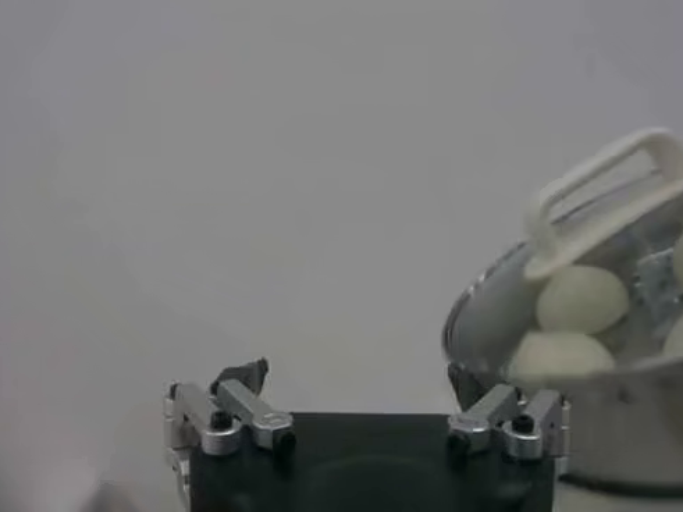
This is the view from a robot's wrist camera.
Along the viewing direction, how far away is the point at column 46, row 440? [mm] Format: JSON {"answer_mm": 611}
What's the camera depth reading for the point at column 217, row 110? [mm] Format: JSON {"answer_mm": 536}
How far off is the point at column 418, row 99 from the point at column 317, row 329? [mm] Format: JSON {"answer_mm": 301}
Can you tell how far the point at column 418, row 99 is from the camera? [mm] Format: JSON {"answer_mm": 531}
